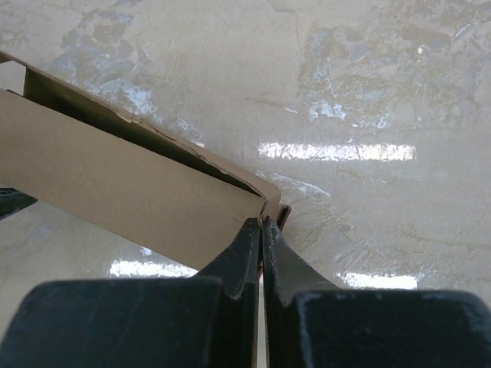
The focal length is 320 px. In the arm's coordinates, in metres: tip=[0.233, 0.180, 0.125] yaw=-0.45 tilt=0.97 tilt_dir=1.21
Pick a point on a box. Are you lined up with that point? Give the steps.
Box: pixel (76, 152)
Where the gripper would land, going straight down: (279, 222)
Error right in the picture ~ -0.105 m
Error up in the picture ~ 0.039 m
Picture right, in the arm's axes = (cos(yaw), sin(yaw)) = (cos(-0.45), sin(-0.45)) = (0.900, -0.435)
Picture up, in the arm's axes = (-sin(yaw), cos(yaw)) = (0.435, 0.900)
Move = error right * picture right + error up * picture up = -0.105 * (0.900, -0.435) + 0.039 * (0.435, 0.900) = (-0.078, 0.081) m
Goal = tip + move = (0.233, 0.180) + (-0.078, 0.081) = (0.155, 0.261) m
Distance to move = sqrt((-0.078)**2 + 0.081**2) = 0.112 m
Lined up (within 0.02 m)? 0.112 >= 0.02, so no
